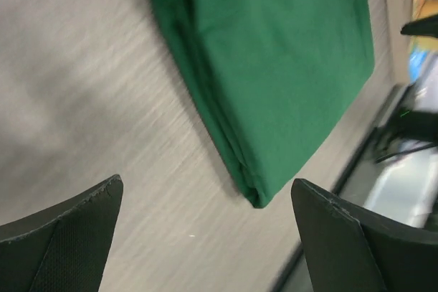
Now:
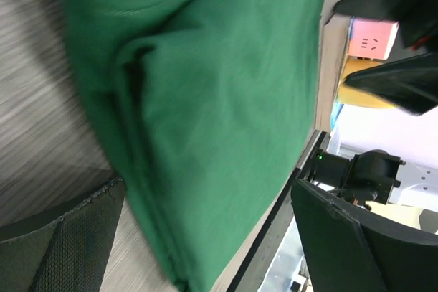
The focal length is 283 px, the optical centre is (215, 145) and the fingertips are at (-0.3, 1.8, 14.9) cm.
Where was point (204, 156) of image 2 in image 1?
[252, 71]
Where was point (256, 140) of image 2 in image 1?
[302, 66]
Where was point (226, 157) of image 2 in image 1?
[273, 77]
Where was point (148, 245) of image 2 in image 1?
[220, 155]
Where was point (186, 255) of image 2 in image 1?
[247, 154]
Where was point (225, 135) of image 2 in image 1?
[268, 57]
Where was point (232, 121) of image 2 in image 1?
[273, 45]
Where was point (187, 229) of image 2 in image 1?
[241, 122]
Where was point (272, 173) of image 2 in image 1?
[325, 100]
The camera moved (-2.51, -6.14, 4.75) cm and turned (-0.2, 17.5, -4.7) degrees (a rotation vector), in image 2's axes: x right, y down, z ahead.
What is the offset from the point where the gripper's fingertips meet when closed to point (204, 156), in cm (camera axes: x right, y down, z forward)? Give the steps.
Same point in image 1: (252, 71)
Lens distortion: small
Without the rotation = (252, 71) rotated by (0.2, -17.5, 4.7) degrees = (171, 69)
Disparity in y = 69 - 156 = -87 px
Pixels from centre = 69 - 145 = -76 px
Depth = (focal length × move down - pixels from centre × move ahead) / disparity = (283 × (-6.14) - (-76) × 4.75) / (-87) = (-1737.62 - (-361)) / (-87) = -1376.62 / (-87) = 15.8 cm
Right of the camera = (x - centre x) × depth / focal length = (204 - 215) × 15.8 / 283 = -0.6 cm
Down from the camera = (y - centre y) × depth / focal length = (156 - 145) × 15.8 / 283 = 0.6 cm
From the fingertips = (right, down, depth) - fingertips = (-0.6, 0.6, 15.8) - (-0.3, 1.8, 14.9) = (-0.3, -1.2, 0.9) cm
Between the fingers? no
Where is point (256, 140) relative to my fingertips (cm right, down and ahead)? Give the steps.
Same point in image 1: (302, 66)
Lens distortion: small
Without the rotation = (302, 66) rotated by (0.2, -17.5, 4.7) degrees = (219, 72)
Disparity in y = 72 - 140 = -68 px
Pixels from centre = 72 - 145 = -73 px
Depth = (focal length × move down - pixels from centre × move ahead) / disparity = (283 × (-6.14) - (-73) × 4.75) / (-68) = (-1737.62 - (-346.75)) / (-68) = -1390.87 / (-68) = 20.5 cm
Right of the camera = (x - centre x) × depth / focal length = (256 - 215) × 20.5 / 283 = 3.0 cm
Down from the camera = (y - centre y) × depth / focal length = (140 - 145) × 20.5 / 283 = -0.4 cm
From the fingertips = (right, down, depth) - fingertips = (3.0, -0.4, 20.5) - (-0.3, 1.8, 14.9) = (3.3, -2.2, 5.6) cm
Between the fingers? no
